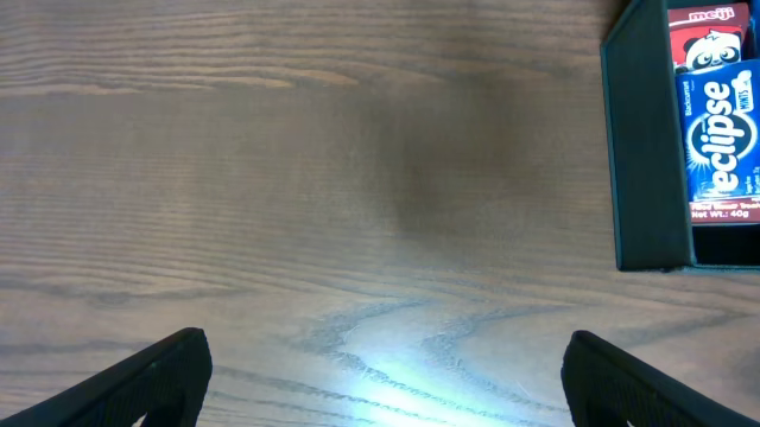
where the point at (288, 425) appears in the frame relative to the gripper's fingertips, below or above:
below
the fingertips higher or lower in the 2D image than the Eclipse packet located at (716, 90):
lower
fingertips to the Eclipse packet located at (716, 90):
10 inches
